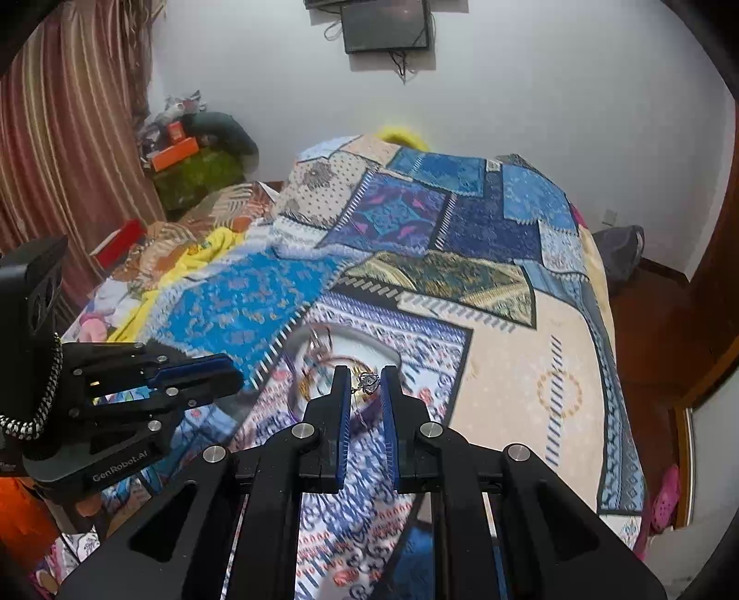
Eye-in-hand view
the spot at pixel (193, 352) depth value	276 millimetres
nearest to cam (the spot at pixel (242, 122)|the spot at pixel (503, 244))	the spot at pixel (503, 244)
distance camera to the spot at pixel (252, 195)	1003 millimetres
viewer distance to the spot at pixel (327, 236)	526 millimetres
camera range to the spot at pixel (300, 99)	1233 millimetres
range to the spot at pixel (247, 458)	69 millimetres
